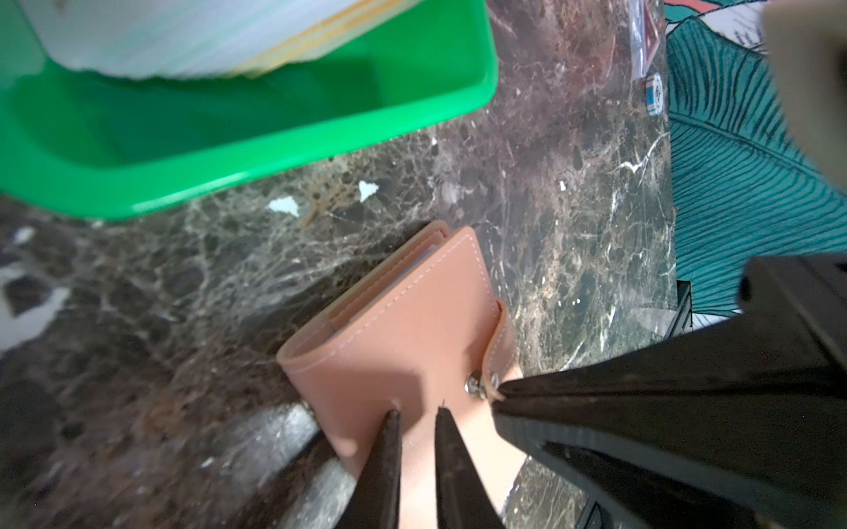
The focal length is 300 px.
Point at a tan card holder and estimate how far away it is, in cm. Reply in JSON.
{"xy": [402, 329], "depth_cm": 9.3}
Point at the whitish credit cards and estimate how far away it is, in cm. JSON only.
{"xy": [183, 36], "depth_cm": 5.6}
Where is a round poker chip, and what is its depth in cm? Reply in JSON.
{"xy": [654, 94], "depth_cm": 31.4}
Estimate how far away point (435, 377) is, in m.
0.10
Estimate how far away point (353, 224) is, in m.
0.10
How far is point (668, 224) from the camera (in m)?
0.39
